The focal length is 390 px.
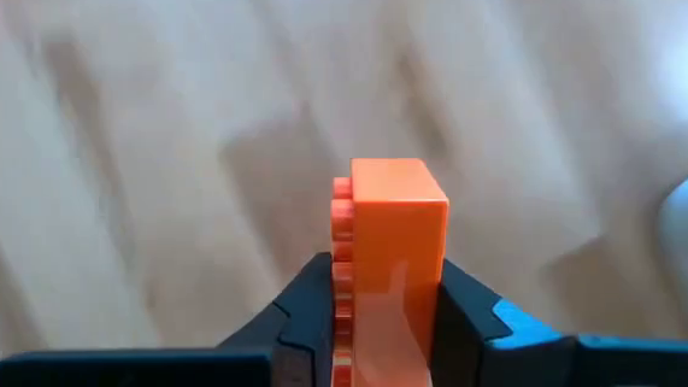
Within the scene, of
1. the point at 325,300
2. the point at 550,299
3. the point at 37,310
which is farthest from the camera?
the point at 550,299

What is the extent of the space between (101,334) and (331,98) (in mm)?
131

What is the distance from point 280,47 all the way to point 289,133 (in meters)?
0.036

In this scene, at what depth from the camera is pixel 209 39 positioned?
0.520 ft

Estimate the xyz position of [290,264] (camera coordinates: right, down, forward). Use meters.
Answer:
(-0.022, 0.029, 0.157)

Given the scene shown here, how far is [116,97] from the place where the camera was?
6.04 inches

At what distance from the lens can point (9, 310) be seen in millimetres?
144

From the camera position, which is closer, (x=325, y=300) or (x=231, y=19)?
(x=325, y=300)

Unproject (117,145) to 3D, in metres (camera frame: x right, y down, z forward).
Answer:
(-0.090, -0.019, 0.152)

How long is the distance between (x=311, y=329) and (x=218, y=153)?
10.9 centimetres

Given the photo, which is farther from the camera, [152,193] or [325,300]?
[152,193]

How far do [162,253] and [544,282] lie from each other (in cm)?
16.0

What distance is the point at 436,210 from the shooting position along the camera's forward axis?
78mm

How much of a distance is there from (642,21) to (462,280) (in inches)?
6.89

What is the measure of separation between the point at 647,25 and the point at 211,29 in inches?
7.64

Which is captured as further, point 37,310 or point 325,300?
point 37,310

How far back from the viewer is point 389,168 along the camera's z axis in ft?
0.327

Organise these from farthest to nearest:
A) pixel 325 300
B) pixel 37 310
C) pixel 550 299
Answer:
1. pixel 550 299
2. pixel 37 310
3. pixel 325 300

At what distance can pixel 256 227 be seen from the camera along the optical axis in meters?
0.157

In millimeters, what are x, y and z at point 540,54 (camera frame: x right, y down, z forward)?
(87, -61, 174)

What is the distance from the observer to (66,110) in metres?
0.151

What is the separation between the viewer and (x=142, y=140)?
0.504 ft

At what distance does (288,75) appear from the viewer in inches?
6.35
